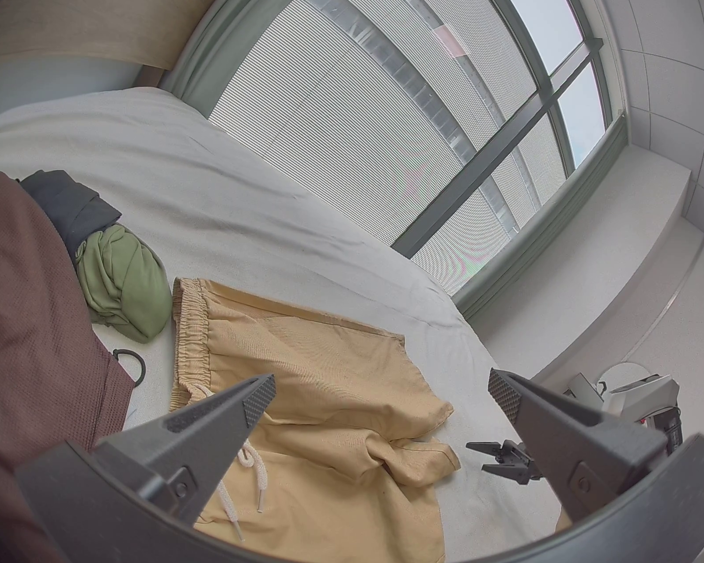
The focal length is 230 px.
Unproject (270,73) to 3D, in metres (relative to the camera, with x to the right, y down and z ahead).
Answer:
(-0.397, -0.921, 0.768)

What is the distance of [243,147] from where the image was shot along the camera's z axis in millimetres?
804

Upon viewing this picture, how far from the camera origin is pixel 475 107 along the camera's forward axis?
104.1 cm

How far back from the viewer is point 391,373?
43.7cm

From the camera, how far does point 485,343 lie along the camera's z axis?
1.87 meters

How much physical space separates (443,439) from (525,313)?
187.6cm

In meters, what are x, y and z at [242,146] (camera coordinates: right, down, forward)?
(-0.462, -0.537, 0.805)

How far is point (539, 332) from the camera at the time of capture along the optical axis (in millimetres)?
1540

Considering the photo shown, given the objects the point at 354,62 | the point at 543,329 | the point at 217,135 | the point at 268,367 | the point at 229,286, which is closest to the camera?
the point at 268,367

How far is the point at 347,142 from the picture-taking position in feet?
3.51

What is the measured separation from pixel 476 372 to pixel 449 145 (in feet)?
4.17

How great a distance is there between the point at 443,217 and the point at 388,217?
1.183 feet

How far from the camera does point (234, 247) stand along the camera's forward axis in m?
0.39

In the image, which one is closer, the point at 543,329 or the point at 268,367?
the point at 268,367

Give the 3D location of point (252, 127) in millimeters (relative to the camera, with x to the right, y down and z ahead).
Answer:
(-487, -710, 908)

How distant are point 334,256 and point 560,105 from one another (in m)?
2.06

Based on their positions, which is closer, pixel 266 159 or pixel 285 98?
pixel 285 98

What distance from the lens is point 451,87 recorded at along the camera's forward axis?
95.0 cm

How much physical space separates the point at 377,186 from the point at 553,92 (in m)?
1.47

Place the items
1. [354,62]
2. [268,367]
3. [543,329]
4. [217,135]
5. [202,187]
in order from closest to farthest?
1. [268,367]
2. [202,187]
3. [217,135]
4. [354,62]
5. [543,329]

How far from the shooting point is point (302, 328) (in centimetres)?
37.1

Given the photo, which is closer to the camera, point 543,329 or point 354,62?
point 354,62

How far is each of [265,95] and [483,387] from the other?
1.50 m
